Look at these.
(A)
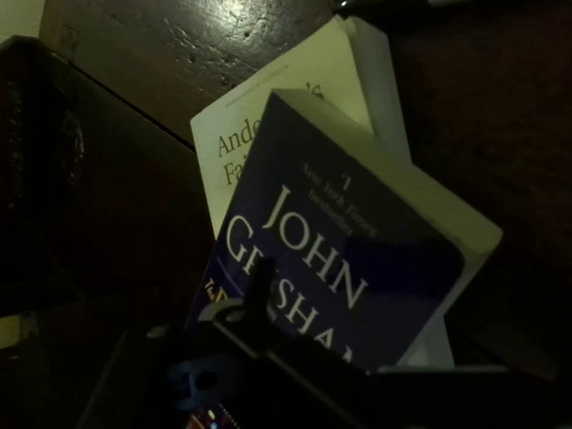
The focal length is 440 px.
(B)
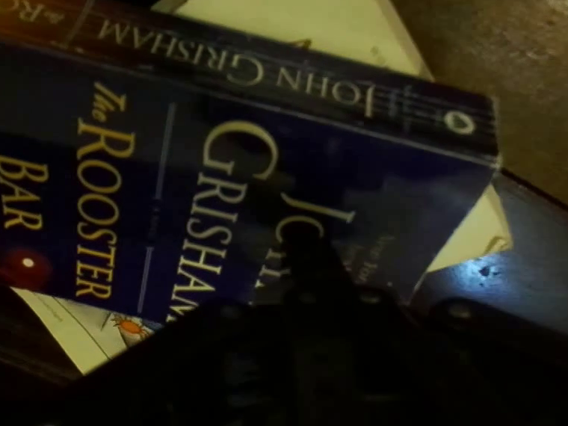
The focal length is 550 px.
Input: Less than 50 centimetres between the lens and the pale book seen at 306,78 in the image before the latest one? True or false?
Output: true
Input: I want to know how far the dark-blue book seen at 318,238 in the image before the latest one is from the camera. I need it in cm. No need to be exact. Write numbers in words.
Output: seventeen centimetres
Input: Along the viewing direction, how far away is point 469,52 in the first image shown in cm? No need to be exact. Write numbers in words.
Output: eighteen centimetres
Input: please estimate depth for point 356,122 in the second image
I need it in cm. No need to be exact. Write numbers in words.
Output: fifteen centimetres
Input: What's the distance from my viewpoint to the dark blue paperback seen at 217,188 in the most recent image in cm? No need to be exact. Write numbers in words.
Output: sixteen centimetres
